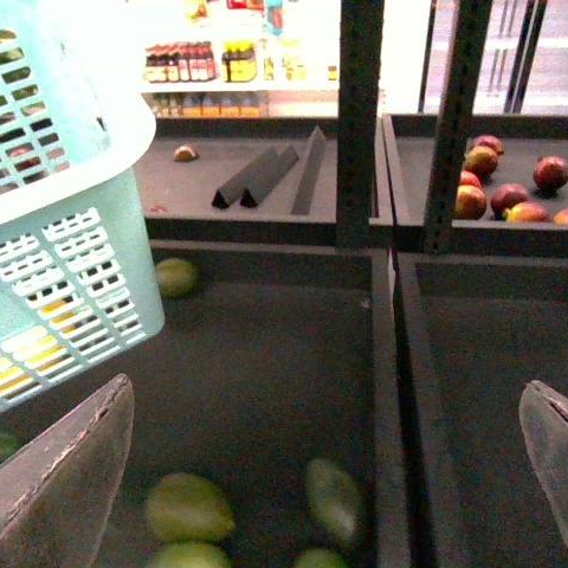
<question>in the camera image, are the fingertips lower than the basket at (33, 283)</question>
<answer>yes</answer>
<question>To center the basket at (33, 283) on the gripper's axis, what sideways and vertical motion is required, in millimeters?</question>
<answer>left by 159 millimeters, down by 66 millimeters</answer>
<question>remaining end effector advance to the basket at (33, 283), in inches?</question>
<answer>6.6 inches</answer>
